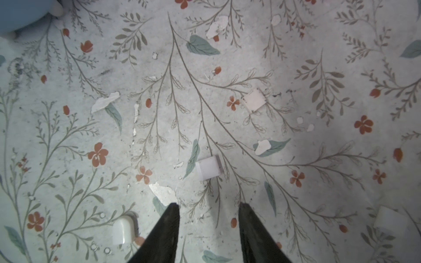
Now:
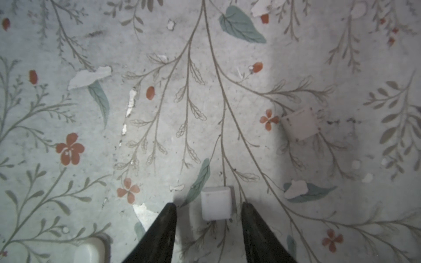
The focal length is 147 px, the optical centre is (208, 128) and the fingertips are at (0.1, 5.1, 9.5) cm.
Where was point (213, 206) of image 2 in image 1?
[205, 169]
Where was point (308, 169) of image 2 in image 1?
[267, 131]
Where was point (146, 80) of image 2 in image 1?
[144, 95]
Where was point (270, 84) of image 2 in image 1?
[228, 79]
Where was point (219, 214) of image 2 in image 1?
[211, 175]
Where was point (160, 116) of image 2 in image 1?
[158, 117]
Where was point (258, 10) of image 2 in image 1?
[210, 34]
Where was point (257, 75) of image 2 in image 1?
[219, 75]
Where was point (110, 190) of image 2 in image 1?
[131, 177]
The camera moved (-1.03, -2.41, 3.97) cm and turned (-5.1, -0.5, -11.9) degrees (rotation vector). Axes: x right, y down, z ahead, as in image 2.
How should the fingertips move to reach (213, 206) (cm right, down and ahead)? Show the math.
Match in image 1: (205, 169)
Lens distortion: small
Without the rotation = (205, 169) rotated by (5.1, 0.5, 11.9) degrees = (199, 154)
Disparity in y = 154 − 206 = -52 px
Pixels from centre = 154 − 128 = 26 px
Depth = (focal length × move down − pixels from centre × move ahead) ÷ disparity = (147 × (-2.41) − 26 × 3.97) ÷ (-52) = (-354.27 − 103.22) ÷ (-52) = -457.49 ÷ (-52) = 8.8 cm
Right of the camera ≈ 0.3 cm
Down from the camera ≈ 4.3 cm
From the fingertips = (right, down, depth) − fingertips = (0.3, 4.3, 8.8) − (0.1, 5.1, 9.5) = (0.2, -0.8, -0.7) cm
If I closed now, would that point be between the fingertips? maybe
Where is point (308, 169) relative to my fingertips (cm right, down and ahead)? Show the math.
Match in image 1: (267, 131)
Lens distortion: small
Without the rotation = (267, 131) rotated by (5.1, 0.5, 11.9) degrees = (268, 130)
Disparity in x = 268 − 308 = -40 px
Pixels from centre = 268 − 208 = 60 px
Depth = (focal length × move right − pixels from centre × move ahead) ÷ disparity = (147 × (-1.03) − 60 × 3.97) ÷ (-40) = (-151.41 − 238.2) ÷ (-40) = -389.61 ÷ (-40) = 9.7 cm
Right of the camera ≈ 6.6 cm
Down from the camera ≈ 2.5 cm
From the fingertips = (right, down, depth) − fingertips = (6.6, 2.5, 9.7) − (0.1, 5.1, 9.5) = (6.5, -2.6, 0.2) cm
If I closed now, would that point be between the fingertips? no
